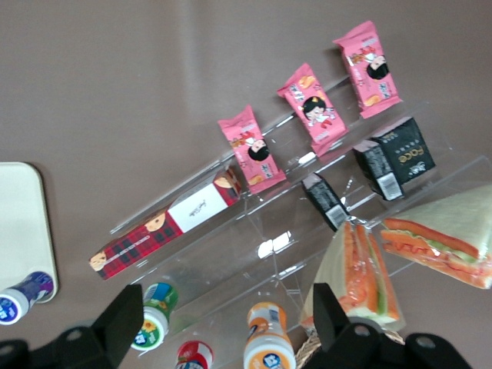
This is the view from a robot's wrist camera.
distance left right from fingers to the sandwich seen at 444,234? No need to be exact.

The left/right gap between the gripper fingers and the sandwich seen at 444,234 measures 17 centimeters to the right.

Where's the plaid cookie box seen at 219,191 relative to you, gripper frame, all three ways? No need to be exact.

Expressed in the hand's own frame, the displacement to the plaid cookie box is 3 centimeters to the left, 1 centimeter up and 25 centimeters forward.

If the hand keeps moving straight where it points, how far until the fingertips are level with the sandwich seen at 444,234? No need to be exact.

Ignoring sideways offset, the sandwich seen at 444,234 is ahead of the fingertips along the tool axis by 9 centimeters.

